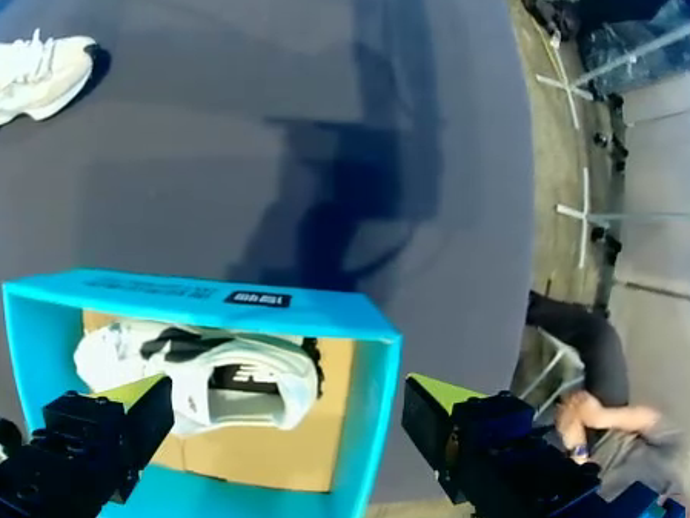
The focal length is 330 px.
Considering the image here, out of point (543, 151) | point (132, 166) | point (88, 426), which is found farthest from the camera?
point (543, 151)

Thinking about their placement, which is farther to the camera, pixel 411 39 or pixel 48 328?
pixel 411 39

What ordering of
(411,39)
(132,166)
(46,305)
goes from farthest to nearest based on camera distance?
(411,39)
(132,166)
(46,305)

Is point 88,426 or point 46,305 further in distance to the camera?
point 46,305

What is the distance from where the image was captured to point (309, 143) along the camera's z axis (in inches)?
13.58

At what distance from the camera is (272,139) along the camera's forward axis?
33.9cm

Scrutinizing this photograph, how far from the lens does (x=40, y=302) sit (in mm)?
237

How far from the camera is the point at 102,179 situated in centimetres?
31.5

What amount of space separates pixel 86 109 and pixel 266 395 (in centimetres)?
43.7

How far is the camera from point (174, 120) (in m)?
0.32

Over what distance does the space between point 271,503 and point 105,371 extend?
0.27 metres

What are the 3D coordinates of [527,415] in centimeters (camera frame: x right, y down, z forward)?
(5.3, 4.2, 7.2)

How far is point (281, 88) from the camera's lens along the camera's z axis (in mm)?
336

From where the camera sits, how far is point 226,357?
0.870 feet

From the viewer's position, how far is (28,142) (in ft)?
0.95

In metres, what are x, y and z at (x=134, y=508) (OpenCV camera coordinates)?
(-0.243, 0.318, 0.250)

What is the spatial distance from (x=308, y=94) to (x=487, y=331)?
0.37 metres

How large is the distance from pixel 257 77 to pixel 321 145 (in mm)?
116

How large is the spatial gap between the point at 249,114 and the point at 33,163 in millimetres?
346

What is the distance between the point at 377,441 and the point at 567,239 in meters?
1.46

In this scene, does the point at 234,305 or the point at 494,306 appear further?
the point at 494,306

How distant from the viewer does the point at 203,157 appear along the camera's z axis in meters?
0.33

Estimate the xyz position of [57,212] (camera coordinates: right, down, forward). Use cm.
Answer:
(-38.3, -6.4, 30.8)
